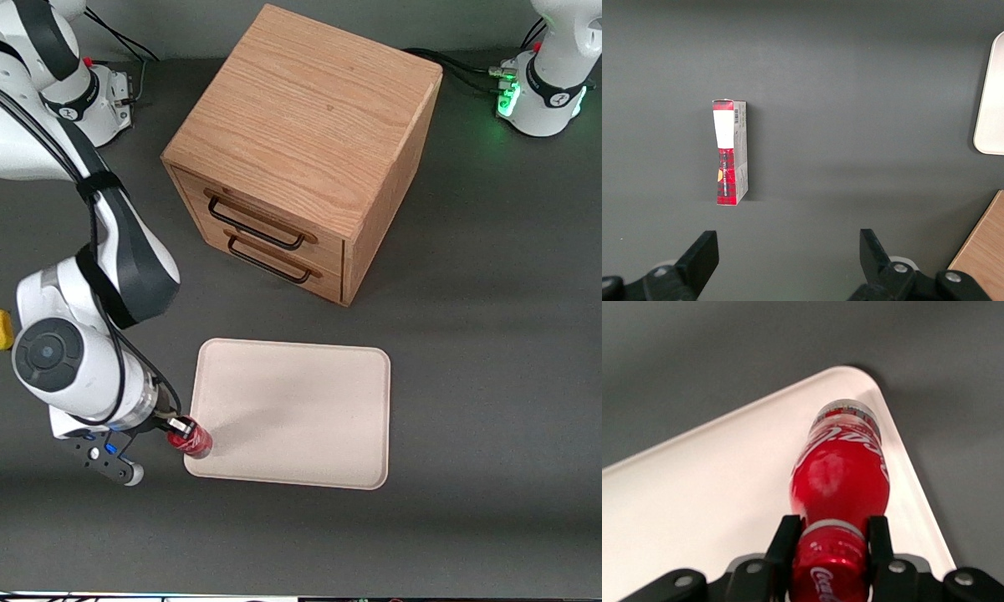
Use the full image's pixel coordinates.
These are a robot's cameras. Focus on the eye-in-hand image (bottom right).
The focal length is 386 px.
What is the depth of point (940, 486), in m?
0.337
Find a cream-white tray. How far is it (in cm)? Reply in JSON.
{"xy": [671, 506], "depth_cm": 35.6}
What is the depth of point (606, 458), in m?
0.355
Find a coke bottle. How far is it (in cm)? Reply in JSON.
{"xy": [837, 476], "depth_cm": 16.2}
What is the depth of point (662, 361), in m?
0.340
